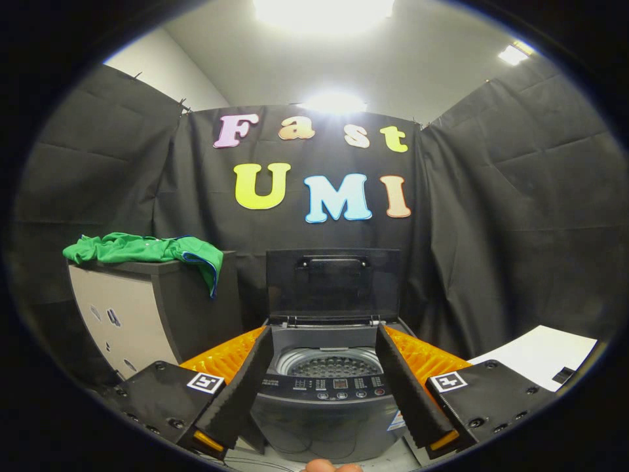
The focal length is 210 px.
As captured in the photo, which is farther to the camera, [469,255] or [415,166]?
[415,166]

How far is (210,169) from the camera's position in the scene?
110.1 centimetres

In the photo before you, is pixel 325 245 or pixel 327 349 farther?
pixel 325 245

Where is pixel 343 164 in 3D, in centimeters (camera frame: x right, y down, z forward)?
(16.3, -48.4, 119.8)

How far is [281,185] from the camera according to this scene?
1172mm

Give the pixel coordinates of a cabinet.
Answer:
(130,314)

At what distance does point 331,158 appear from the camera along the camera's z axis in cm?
119.6

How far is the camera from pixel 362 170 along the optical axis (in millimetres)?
1213

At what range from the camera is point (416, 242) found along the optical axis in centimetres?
117.8

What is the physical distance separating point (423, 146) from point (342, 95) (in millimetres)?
1419

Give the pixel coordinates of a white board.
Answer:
(542,357)

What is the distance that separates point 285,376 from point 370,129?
1.573 meters

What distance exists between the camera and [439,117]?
1.080 m

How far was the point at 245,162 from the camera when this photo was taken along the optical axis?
1.168m

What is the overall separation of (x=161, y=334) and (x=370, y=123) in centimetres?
165.5

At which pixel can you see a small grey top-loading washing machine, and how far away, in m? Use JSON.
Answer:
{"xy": [326, 393], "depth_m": 0.270}

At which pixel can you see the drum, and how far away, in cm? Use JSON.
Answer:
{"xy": [331, 364], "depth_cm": 48.3}

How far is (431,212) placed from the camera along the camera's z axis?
1.113 m

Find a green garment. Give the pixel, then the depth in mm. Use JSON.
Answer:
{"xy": [146, 250], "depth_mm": 258}

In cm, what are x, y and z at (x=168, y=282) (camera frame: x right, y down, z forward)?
(-21.9, 7.6, 25.9)

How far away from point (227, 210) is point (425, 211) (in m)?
1.152

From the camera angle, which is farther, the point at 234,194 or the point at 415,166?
the point at 415,166
